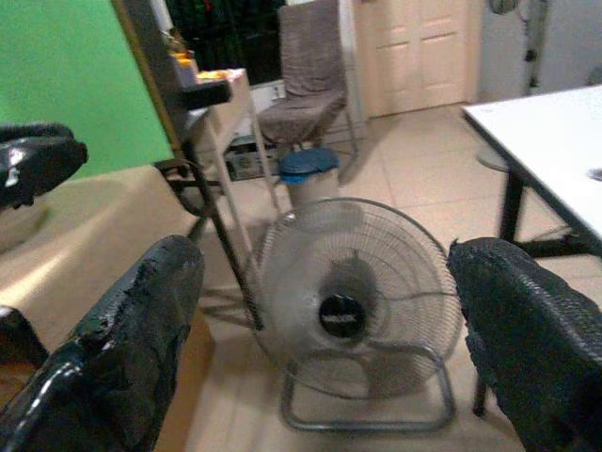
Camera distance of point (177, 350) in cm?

About 7.8 cm.

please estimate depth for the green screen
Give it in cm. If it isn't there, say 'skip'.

About 55.7 cm.

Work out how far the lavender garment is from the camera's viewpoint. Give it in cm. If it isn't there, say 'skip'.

skip

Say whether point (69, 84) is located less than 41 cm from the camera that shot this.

No.

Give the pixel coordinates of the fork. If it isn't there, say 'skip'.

skip

